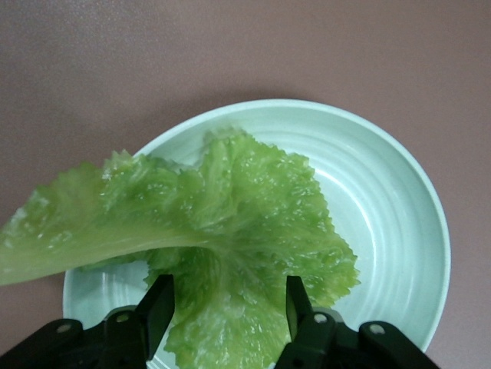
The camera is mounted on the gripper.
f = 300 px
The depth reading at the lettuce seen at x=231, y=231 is 0.141 m.
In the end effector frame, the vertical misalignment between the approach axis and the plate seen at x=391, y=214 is 0.046 m up.
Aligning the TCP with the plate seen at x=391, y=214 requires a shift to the right.
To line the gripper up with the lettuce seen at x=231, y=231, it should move 0.002 m right and 0.044 m up.
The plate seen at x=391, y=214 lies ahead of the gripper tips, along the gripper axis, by 0.009 m.
